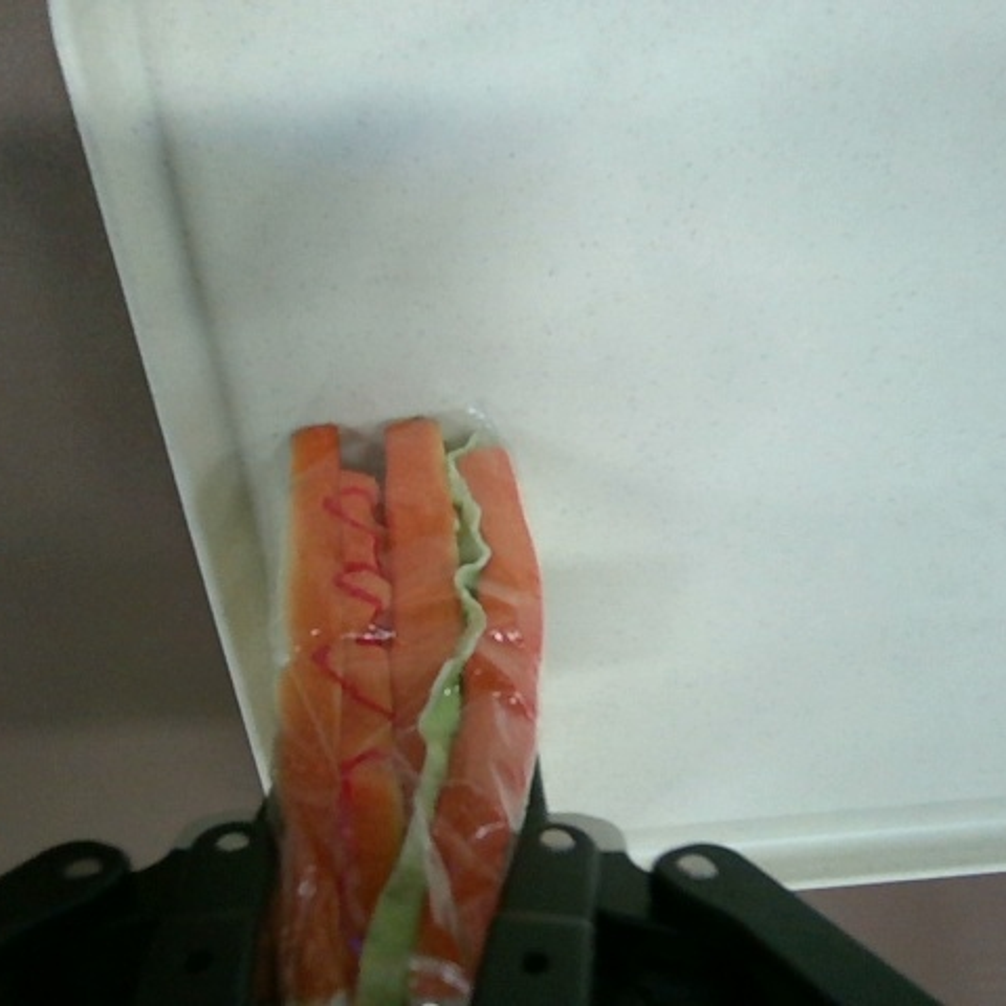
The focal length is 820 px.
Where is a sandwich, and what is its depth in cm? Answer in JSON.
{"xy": [403, 713], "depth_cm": 12.5}
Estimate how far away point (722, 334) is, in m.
0.174
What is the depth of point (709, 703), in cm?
22.2
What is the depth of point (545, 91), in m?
0.150
